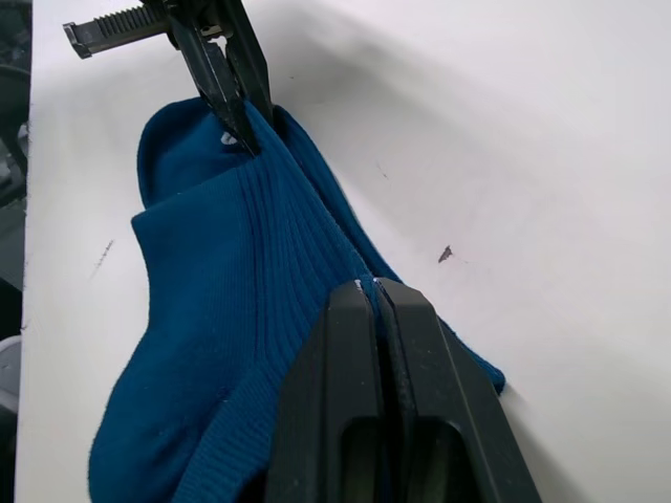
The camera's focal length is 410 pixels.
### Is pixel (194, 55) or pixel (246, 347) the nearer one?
pixel (246, 347)

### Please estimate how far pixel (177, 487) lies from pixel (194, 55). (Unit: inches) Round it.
6

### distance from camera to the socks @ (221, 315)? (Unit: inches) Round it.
5

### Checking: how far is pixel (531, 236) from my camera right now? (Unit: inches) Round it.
5

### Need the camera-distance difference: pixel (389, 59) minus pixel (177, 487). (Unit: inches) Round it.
4

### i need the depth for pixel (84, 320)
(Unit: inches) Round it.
7

